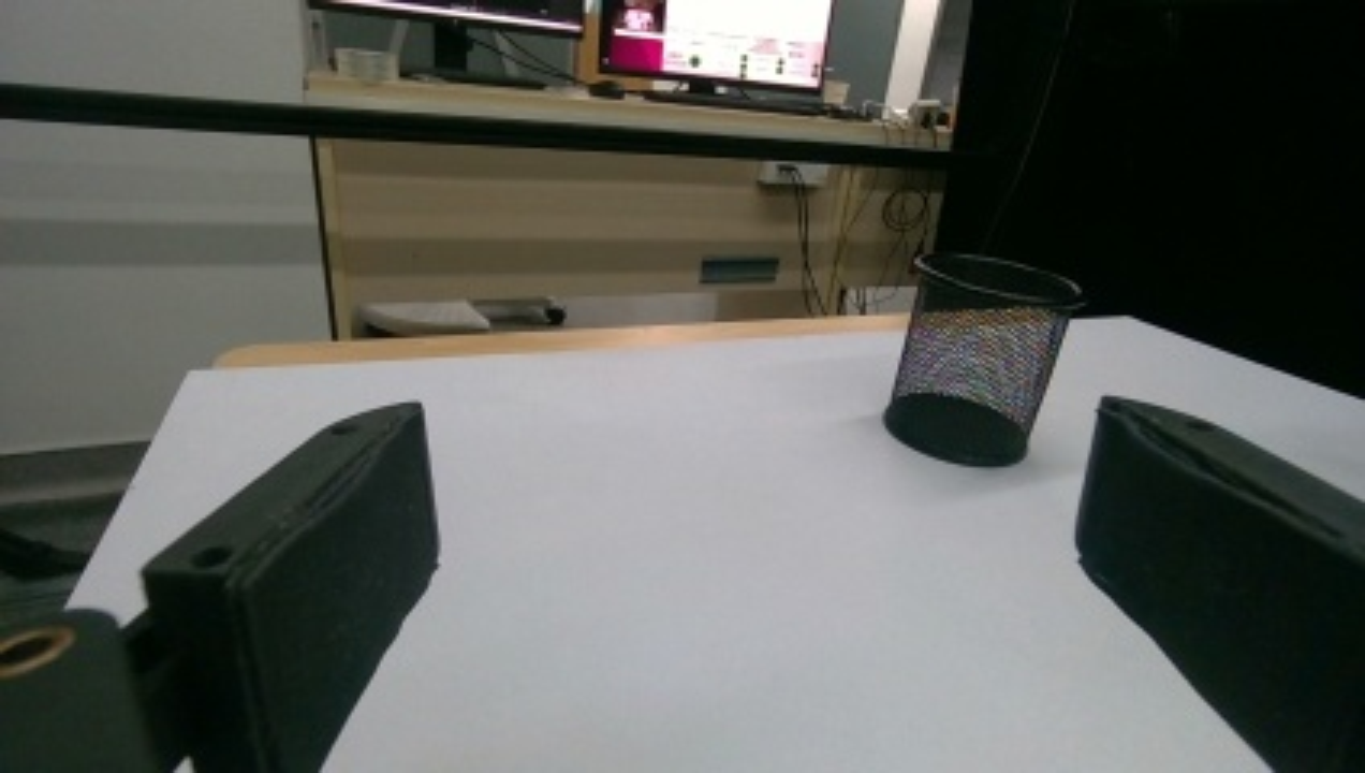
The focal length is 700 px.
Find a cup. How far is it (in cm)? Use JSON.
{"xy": [993, 314], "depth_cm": 34.9}
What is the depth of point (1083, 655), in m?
0.254
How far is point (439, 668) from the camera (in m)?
0.221
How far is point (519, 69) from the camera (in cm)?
182.7
